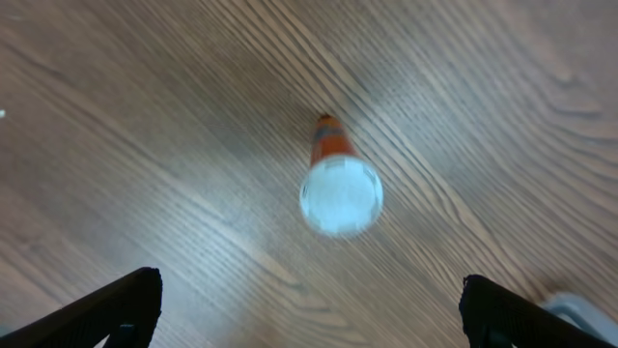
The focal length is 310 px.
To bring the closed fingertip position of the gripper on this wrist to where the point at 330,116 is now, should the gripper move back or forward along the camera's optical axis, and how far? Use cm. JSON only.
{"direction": "forward", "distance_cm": 15.5}

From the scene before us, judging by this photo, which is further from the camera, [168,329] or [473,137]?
[168,329]

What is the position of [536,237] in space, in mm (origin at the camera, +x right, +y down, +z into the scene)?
(203, 56, 279)

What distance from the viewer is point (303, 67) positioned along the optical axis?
23.9cm

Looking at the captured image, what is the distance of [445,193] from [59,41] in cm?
33.2

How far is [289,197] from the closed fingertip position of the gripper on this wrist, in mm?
179

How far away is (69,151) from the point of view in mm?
264

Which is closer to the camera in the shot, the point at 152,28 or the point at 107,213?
the point at 152,28

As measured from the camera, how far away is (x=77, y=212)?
0.924ft

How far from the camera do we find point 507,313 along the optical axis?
7.4 centimetres

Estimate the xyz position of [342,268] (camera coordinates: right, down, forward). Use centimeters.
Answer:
(3.0, 8.7, 29.3)

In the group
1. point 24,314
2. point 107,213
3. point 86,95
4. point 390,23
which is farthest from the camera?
point 24,314

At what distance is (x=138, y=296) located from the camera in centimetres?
8.4

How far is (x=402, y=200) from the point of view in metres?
0.271

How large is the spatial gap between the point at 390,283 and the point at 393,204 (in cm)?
8.1

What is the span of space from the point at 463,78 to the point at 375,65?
6.9 cm

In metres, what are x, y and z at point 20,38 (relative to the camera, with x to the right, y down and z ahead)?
(-0.221, -0.105, 0.238)

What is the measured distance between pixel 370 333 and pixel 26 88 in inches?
14.75

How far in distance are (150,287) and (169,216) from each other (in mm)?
207

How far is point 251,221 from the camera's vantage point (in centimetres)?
28.0

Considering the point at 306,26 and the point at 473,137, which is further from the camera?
the point at 473,137

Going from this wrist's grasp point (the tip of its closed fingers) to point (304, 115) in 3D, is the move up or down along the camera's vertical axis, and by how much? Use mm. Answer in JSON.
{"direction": "up", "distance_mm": 81}

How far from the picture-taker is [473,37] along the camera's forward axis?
0.755 ft

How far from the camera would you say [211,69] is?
0.793ft

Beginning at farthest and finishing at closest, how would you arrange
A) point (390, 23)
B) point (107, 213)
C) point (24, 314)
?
point (24, 314), point (107, 213), point (390, 23)

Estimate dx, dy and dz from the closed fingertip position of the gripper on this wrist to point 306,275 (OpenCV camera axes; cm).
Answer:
(-0.3, 6.2, 20.1)

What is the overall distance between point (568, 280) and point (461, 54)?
23.7 centimetres
